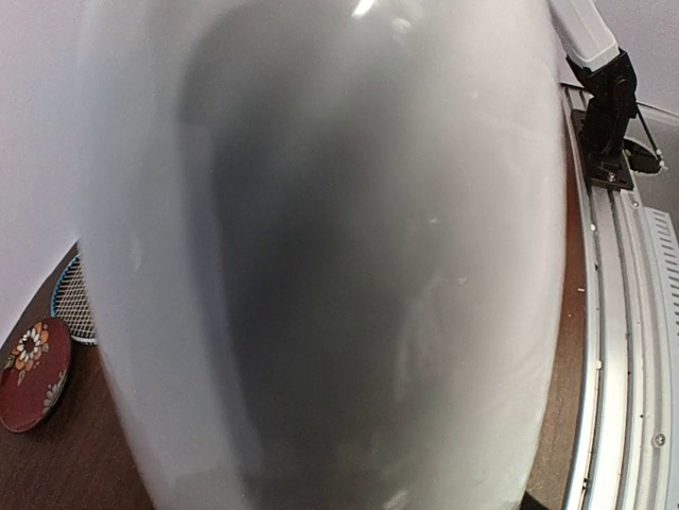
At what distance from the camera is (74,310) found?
37.2 cm

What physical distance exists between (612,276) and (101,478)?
52.5 cm

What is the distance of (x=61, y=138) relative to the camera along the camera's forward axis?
1.422 feet

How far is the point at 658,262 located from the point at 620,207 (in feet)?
0.283

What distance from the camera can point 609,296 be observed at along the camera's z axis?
0.893 feet

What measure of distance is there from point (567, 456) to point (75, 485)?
432 millimetres

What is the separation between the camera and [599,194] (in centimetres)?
35.3

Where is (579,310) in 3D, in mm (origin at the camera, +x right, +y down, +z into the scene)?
(207, 40, 273)

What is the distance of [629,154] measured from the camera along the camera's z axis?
1.283 feet

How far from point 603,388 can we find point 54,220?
75.1cm

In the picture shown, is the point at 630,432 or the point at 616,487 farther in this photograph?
the point at 630,432

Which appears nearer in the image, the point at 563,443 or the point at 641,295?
the point at 563,443

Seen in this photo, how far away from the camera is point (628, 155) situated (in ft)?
1.281

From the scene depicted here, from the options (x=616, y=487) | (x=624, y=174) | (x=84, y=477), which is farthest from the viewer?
(x=624, y=174)

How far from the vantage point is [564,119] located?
0.465 m

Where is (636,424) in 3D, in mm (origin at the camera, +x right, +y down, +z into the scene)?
(225, 124, 198)

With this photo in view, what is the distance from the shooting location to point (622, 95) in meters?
0.307

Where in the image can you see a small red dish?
[32, 372]
